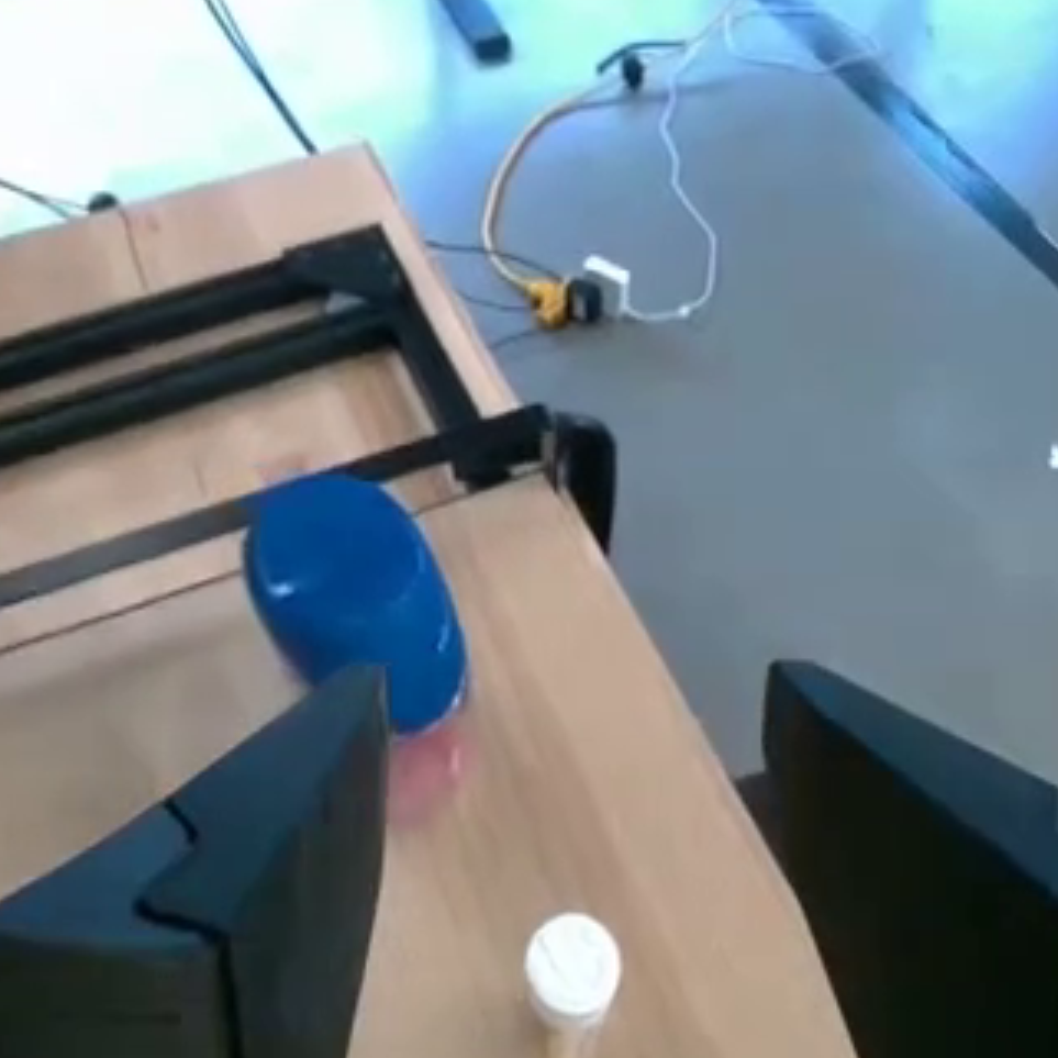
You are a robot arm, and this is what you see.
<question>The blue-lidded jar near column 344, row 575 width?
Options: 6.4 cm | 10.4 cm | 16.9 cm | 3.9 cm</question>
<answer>3.9 cm</answer>
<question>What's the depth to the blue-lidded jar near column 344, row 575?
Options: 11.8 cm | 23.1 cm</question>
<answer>23.1 cm</answer>
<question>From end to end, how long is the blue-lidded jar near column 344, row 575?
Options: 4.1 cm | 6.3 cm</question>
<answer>6.3 cm</answer>
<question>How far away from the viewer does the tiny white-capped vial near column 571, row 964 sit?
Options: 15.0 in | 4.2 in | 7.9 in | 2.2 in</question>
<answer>7.9 in</answer>
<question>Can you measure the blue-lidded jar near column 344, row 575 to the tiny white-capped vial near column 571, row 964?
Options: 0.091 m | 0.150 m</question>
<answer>0.091 m</answer>
